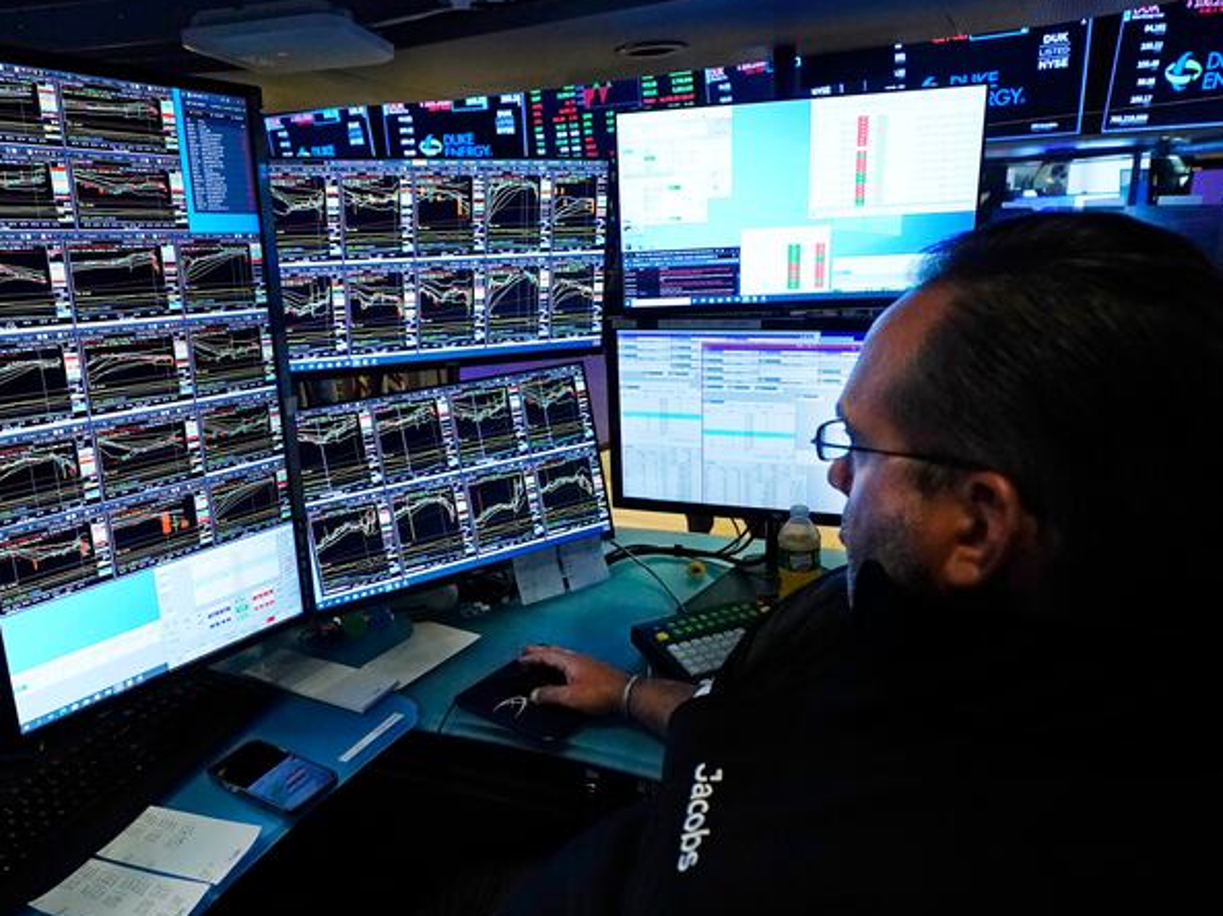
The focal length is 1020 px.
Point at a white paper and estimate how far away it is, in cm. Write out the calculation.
Position in the image: (122, 902)
Endpoints: (31, 900), (194, 906)
Size in the image = √((194 − 31)² + (906 − 900)²) = 163 px
True size ≈ 12.5 cm
Distance from the camera = focal length × true size / size in the image = 1020 × 12.5 / 163 = 78.2 cm
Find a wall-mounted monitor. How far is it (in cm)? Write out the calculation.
Position in the image: (797, 194)
Endpoints: (623, 227), (978, 161)
Size in the image = √((978 − 623)² + (227 − 161)²) = 361 px
True size ≈ 44.3 cm
Distance from the camera = focal length × true size / size in the image = 1020 × 44.3 / 361 = 125.2 cm
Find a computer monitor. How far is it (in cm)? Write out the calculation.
Position in the image: (95, 366)
Endpoints: (40, 56), (151, 675)
Size in the image = √((151 − 40)² + (675 − 56)²) = 629 px
True size ≈ 55.9 cm
Distance from the camera = focal length × true size / size in the image = 1020 × 55.9 / 629 = 90.6 cm
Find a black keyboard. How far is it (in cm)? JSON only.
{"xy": [81, 795], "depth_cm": 87.5}
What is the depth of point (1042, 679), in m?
0.54
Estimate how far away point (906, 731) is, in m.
0.58
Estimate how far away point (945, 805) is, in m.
0.54
